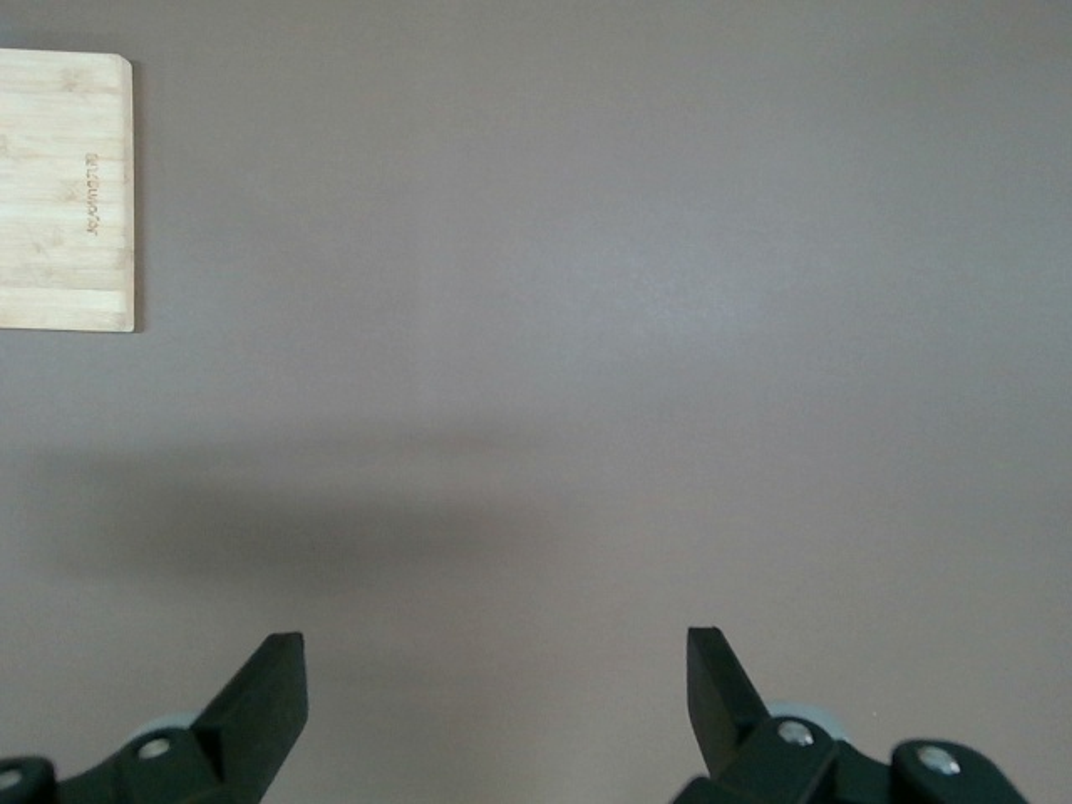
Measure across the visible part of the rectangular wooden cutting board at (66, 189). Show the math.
Physical span ≈ 24.0 cm
Opposite edges: (66, 52), (66, 329)
Span in the image = 329 - 52 = 277 px
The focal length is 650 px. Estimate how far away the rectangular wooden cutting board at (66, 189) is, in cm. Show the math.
Depth = focal length · physical span / span in the image = 650 · 24.0 / 277 = 56.3 cm
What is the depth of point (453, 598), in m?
0.60
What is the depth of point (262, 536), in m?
0.60
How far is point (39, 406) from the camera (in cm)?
59.5
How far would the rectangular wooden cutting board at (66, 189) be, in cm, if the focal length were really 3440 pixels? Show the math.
Depth = focal length · physical span / span in the image = 3440 · 24.0 / 277 = 298.1 cm
